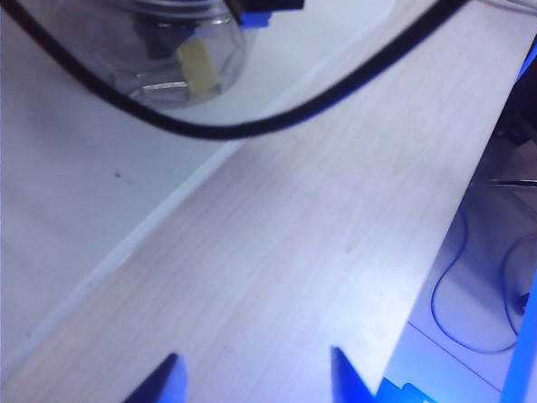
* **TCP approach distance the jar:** 13.4 cm.
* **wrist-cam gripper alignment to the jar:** 5.1 cm left, 4.8 cm up.
